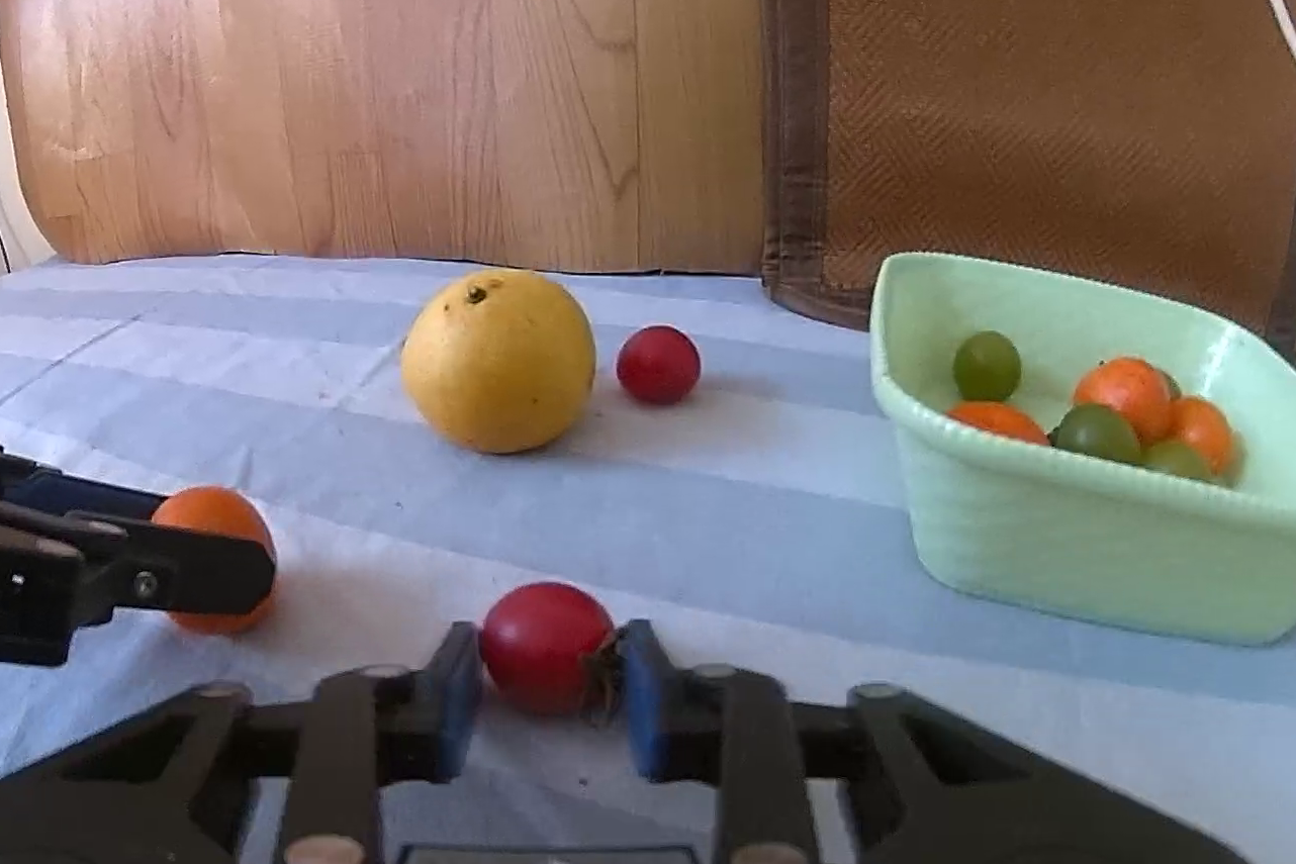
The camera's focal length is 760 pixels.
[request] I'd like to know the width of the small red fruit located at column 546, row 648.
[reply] Around 2.2 cm
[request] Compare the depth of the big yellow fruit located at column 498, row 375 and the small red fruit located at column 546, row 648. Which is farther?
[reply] The big yellow fruit
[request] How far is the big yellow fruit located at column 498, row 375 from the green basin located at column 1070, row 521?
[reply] Around 16.5 cm
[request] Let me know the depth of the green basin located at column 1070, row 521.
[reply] Around 14.3 cm
